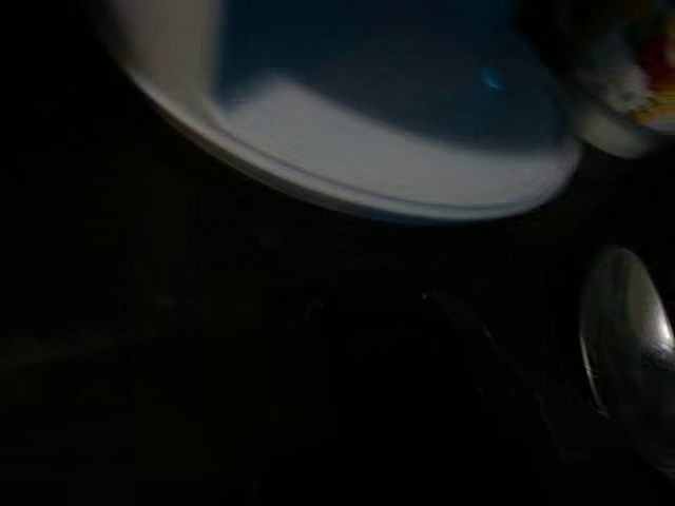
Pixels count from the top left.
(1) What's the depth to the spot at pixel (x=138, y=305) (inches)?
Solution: 3.4 in.
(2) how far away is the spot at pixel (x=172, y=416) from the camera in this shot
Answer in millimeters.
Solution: 75 mm.
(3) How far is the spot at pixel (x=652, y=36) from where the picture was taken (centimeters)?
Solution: 19.8 cm.
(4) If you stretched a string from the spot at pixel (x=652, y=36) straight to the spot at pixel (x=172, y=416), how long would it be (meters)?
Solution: 0.251 m.
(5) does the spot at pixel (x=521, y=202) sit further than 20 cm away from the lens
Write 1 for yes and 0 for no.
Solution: 0
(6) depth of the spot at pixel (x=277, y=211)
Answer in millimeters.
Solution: 115 mm.
